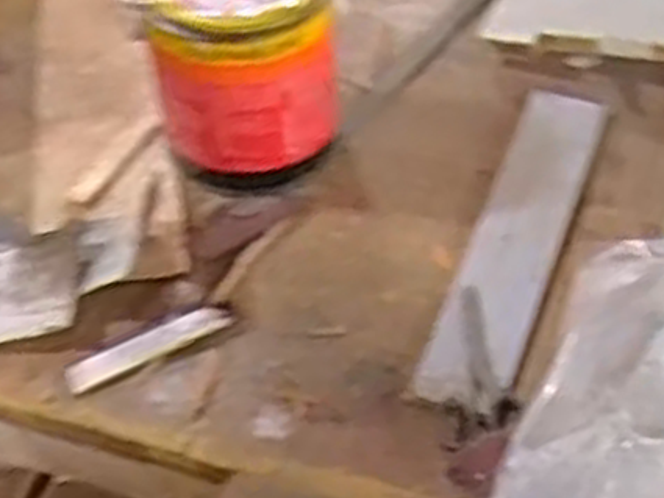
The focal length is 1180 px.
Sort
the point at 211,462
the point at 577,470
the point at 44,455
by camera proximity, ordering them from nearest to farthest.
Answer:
1. the point at 577,470
2. the point at 211,462
3. the point at 44,455

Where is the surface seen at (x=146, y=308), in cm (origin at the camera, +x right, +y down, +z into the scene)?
(-13.8, 4.5, 91.1)

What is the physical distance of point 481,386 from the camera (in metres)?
0.84

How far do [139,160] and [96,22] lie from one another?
0.717 feet

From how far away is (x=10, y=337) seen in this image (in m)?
0.90

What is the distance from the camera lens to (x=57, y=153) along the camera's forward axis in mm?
1044

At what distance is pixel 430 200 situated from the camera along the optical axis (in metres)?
0.98

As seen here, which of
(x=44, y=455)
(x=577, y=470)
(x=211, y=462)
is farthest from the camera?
(x=44, y=455)

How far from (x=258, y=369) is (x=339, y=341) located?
0.211 feet

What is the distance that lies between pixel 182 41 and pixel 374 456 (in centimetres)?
33.6

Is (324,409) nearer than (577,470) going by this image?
No

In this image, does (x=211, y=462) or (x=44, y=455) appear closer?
(x=211, y=462)

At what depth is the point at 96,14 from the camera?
1.18 m

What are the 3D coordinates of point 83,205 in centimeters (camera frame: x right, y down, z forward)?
(-19.8, -3.5, 98.7)

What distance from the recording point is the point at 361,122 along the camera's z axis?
105.1 centimetres

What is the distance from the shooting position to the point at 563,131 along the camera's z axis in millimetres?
999

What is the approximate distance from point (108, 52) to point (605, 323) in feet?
1.84

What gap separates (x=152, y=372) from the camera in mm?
871

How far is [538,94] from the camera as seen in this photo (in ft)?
3.42

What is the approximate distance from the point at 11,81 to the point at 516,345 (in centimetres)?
54.5

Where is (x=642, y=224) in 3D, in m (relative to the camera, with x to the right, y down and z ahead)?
(0.252, -0.020, 0.930)

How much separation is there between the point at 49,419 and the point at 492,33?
524mm
